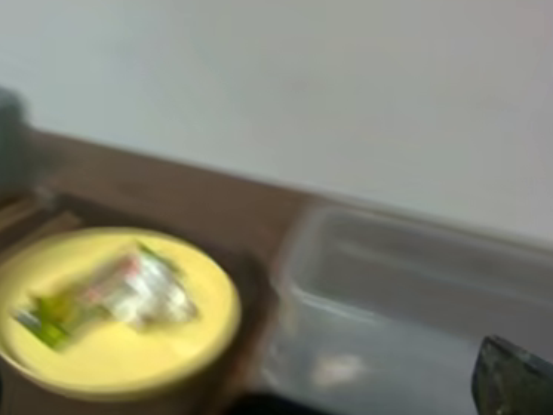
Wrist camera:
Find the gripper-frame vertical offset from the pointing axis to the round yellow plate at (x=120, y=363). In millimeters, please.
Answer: Down: 167 millimeters.
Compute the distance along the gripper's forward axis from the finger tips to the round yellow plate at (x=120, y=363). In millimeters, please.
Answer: Approx. 186 millimeters.
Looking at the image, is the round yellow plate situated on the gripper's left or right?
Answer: Left.
